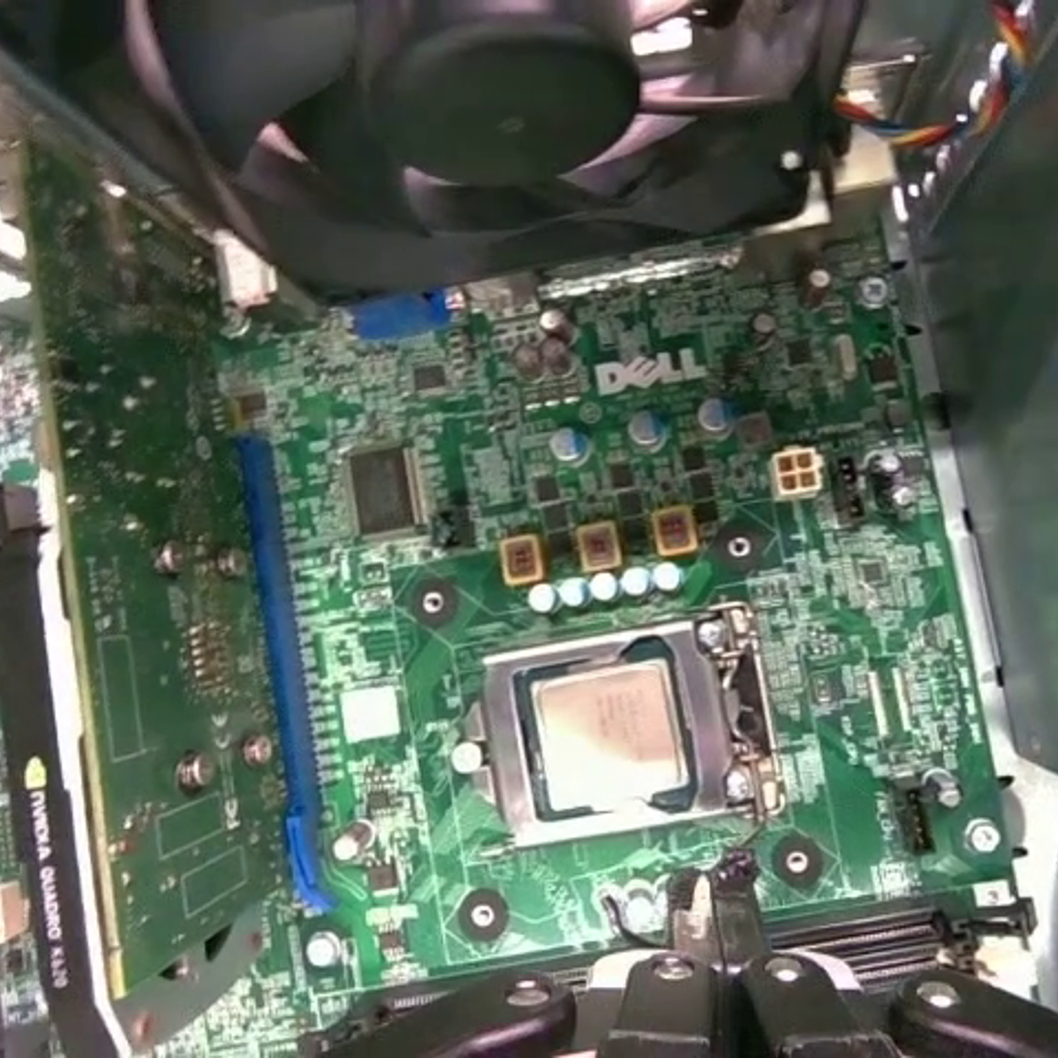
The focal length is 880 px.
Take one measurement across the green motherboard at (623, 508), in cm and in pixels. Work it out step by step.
Actual span ≈ 18.0 cm
Edges: (71, 619), (927, 448)
Span in pixels = √((927 − 71)² + (619 − 448)²) = 873 px
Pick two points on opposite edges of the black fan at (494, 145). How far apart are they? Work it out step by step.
Actual span ≈ 9.5 cm
Edges: (192, 145), (821, 145)
Span in pixels = 821 − 192 = 629 px
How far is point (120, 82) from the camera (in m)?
0.104
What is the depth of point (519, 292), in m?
0.214
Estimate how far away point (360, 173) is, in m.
0.140
